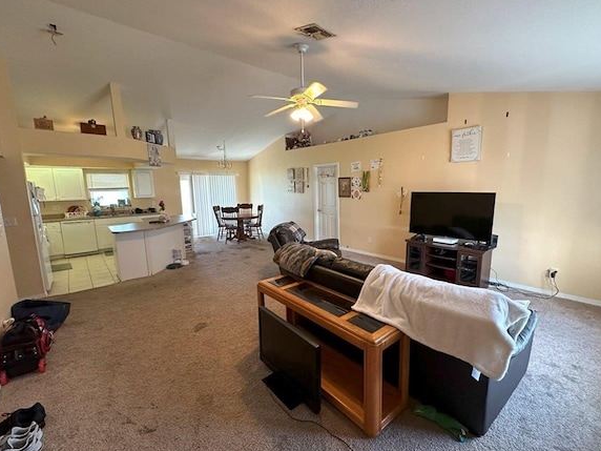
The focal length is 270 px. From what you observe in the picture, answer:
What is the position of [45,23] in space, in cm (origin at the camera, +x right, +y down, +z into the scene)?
(-240, -190, 267)

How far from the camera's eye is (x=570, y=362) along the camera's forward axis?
2117 mm

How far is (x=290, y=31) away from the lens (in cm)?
245

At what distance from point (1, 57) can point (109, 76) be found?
987 mm

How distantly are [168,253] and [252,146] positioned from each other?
3.92 metres

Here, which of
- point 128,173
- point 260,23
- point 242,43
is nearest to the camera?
point 260,23

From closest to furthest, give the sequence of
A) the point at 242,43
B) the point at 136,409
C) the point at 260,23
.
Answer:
the point at 136,409 → the point at 260,23 → the point at 242,43

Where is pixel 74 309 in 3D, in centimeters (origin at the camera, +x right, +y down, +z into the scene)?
(-275, 103, 341)

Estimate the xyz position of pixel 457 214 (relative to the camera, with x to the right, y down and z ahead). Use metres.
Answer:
(2.18, -0.14, 3.70)

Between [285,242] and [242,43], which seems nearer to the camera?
[242,43]

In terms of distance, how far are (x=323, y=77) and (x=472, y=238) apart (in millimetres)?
2950

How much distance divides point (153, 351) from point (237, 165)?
23.9ft

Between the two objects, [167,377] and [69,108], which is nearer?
[167,377]

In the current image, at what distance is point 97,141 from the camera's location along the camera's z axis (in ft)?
13.6

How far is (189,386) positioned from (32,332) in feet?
4.72

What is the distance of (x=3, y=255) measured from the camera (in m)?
2.78

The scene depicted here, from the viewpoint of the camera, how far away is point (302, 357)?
1.71 metres

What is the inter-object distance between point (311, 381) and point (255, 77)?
4.14m

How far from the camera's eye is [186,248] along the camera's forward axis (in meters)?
5.97

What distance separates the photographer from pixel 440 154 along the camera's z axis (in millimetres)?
4164

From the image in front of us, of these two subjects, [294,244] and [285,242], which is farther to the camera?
[285,242]

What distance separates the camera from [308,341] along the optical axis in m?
1.62

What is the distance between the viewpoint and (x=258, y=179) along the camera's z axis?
863 centimetres
